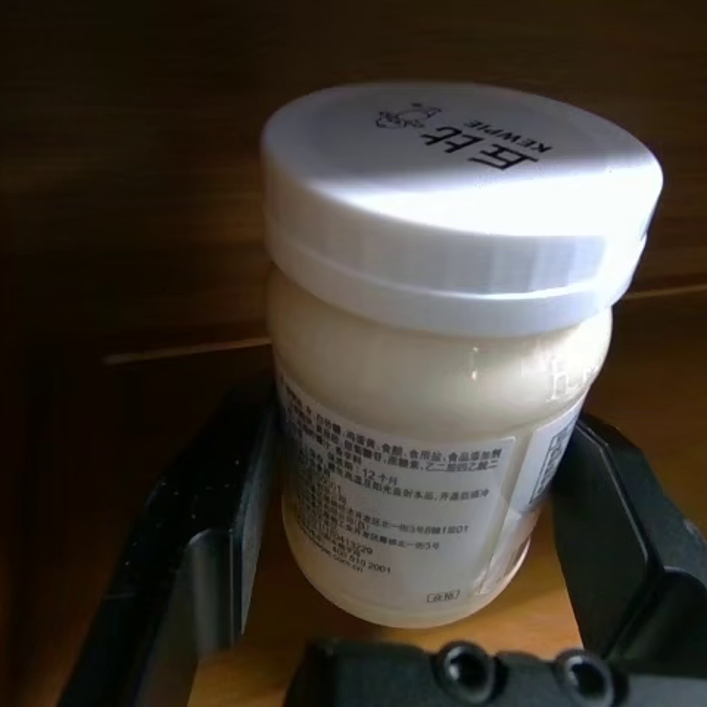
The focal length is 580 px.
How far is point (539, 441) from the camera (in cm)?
7.6
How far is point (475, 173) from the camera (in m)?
0.07
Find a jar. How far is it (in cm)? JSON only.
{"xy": [445, 339], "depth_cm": 6.4}
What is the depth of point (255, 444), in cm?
7.9
